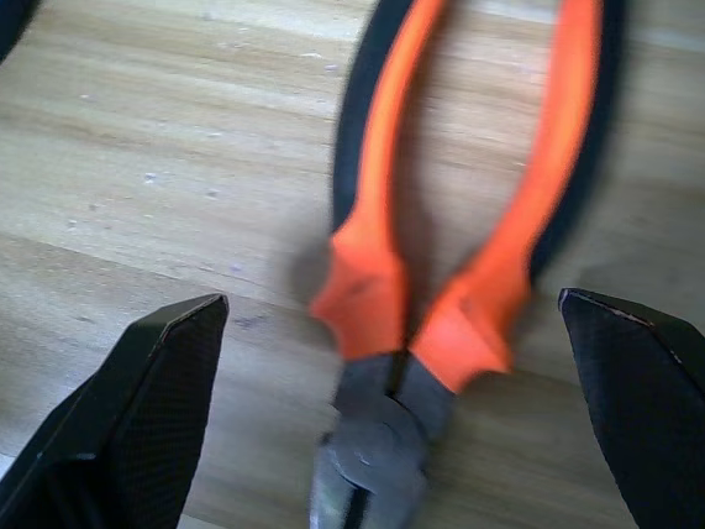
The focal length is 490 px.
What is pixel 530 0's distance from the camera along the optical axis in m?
0.112

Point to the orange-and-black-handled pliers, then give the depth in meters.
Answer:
(490, 279), 0.095 meters

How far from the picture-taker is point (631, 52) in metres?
0.110

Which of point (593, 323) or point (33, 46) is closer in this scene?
point (593, 323)

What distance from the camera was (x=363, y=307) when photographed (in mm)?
100

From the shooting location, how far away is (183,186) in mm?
123

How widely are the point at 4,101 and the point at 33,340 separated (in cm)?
6.5

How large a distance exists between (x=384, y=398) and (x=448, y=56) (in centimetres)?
7.9

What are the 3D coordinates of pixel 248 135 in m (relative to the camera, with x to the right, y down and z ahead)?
(-0.026, -0.032, 0.121)

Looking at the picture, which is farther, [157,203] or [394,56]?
[157,203]

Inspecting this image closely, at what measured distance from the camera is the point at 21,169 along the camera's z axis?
129 millimetres

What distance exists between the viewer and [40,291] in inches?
5.02

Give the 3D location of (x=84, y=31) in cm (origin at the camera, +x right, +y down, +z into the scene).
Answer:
(-7.1, -6.1, 12.7)

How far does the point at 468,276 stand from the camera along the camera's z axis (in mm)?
96

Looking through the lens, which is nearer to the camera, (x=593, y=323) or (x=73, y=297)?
(x=593, y=323)

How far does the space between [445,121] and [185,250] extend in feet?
0.232

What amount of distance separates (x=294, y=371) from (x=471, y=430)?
0.044 meters

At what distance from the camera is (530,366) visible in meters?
0.110
